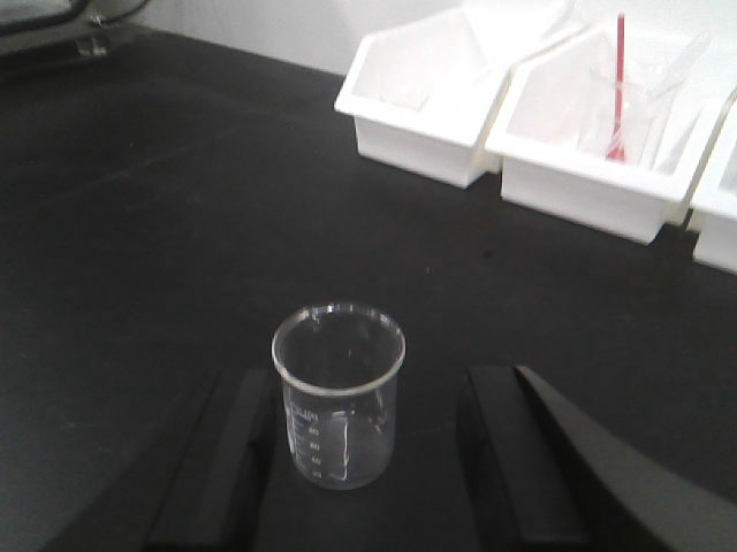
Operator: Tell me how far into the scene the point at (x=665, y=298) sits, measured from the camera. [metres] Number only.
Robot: 0.408
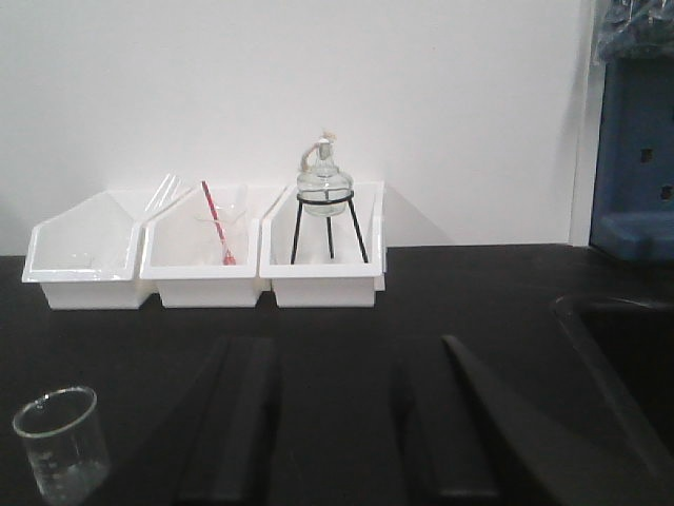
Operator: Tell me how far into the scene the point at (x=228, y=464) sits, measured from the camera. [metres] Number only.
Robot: 0.075
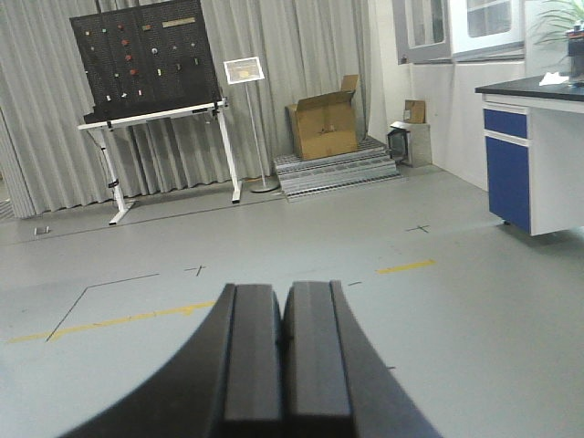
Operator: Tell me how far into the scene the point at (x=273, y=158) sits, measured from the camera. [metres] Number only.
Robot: 4.472
